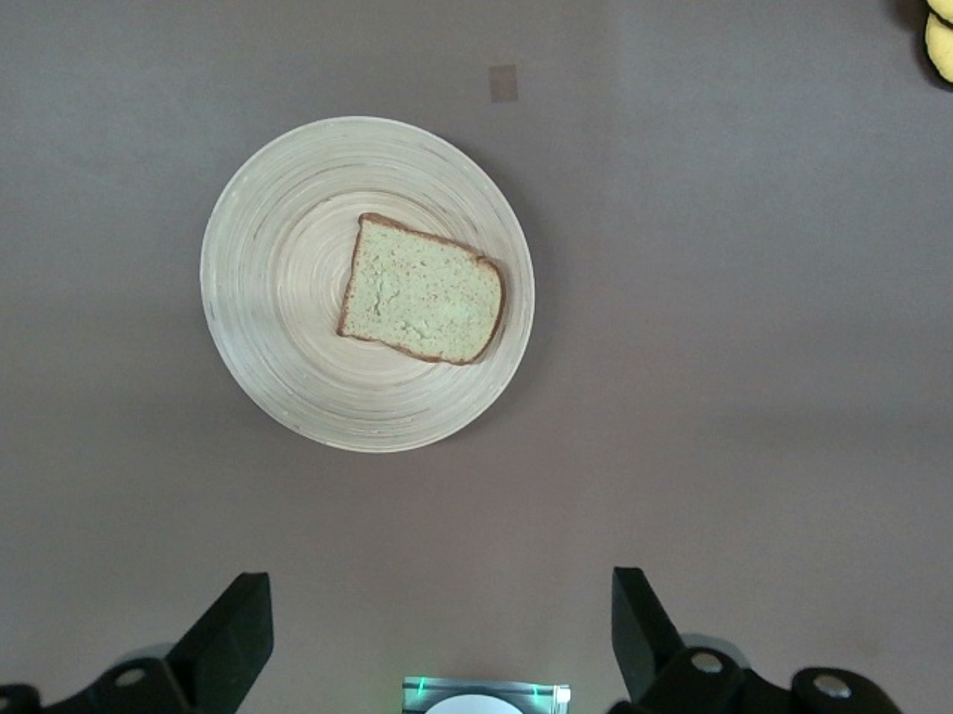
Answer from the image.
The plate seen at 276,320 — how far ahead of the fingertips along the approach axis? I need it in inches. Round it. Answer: 15 inches
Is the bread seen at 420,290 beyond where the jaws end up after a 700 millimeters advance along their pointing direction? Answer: no
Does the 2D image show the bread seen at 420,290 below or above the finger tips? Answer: above
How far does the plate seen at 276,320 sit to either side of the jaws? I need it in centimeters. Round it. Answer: left: 19 centimeters
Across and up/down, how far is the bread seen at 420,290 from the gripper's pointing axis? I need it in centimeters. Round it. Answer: left: 4 centimeters, then up: 10 centimeters
